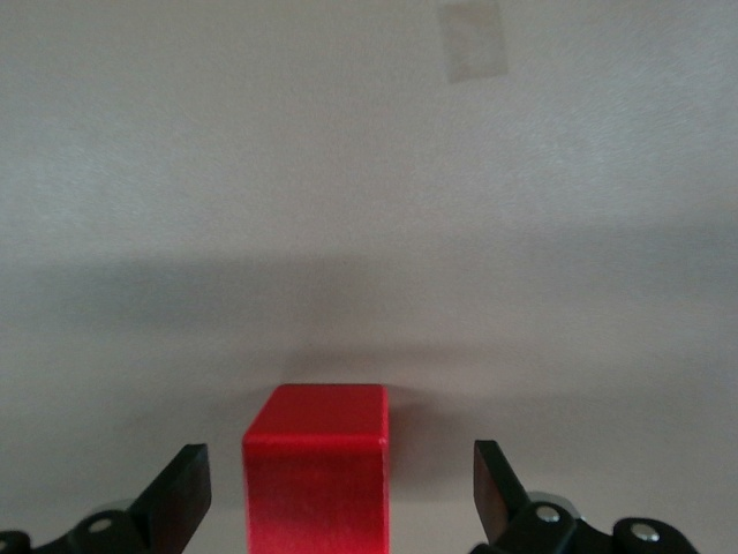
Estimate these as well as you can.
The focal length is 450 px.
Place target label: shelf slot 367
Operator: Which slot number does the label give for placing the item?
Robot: The label gives slot 367.
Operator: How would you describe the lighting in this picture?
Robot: The lighting is rather dim and soft, with blurry shadows across the surface.
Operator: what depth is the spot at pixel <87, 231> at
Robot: 18.6 centimetres
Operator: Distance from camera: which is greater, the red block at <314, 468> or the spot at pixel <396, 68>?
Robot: the spot at pixel <396, 68>
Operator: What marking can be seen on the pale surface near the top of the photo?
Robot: A faint, four-sided beige patch
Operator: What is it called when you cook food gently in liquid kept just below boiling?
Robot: Simmering
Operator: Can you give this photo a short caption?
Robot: Red block between black gripper fingers
